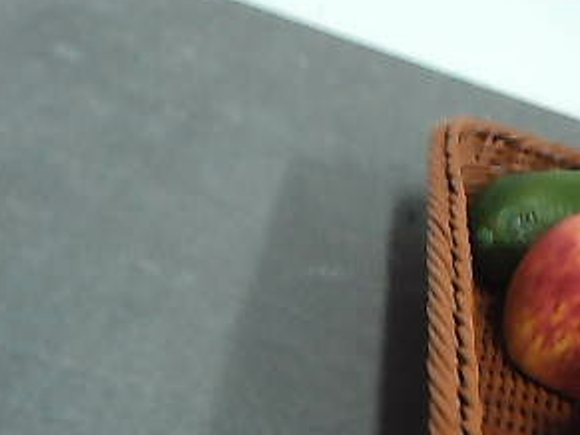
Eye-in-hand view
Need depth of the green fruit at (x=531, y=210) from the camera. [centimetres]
38.8
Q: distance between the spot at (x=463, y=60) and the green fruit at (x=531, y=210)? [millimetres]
361
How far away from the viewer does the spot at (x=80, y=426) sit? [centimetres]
28.4
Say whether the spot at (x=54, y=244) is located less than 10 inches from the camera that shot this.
No
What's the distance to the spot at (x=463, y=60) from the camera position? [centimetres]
72.7
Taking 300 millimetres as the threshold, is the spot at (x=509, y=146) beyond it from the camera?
Yes
